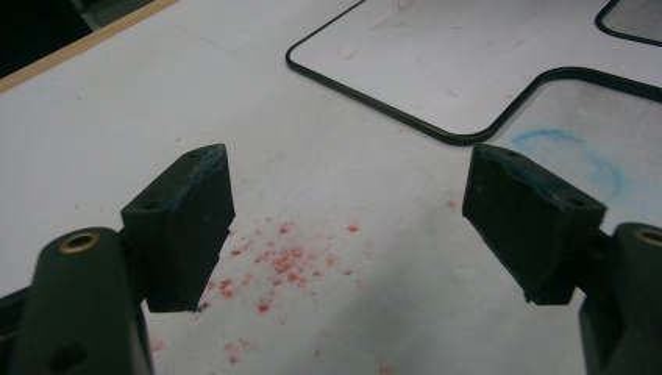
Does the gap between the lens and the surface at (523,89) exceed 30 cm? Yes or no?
no
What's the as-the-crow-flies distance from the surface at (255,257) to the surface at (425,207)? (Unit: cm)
about 8.0 cm
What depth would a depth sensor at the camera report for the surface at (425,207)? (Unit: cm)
about 15.3 cm
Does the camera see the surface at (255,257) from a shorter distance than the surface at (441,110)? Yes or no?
yes
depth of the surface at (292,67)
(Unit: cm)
about 23.7 cm
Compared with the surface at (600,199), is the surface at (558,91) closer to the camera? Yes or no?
no
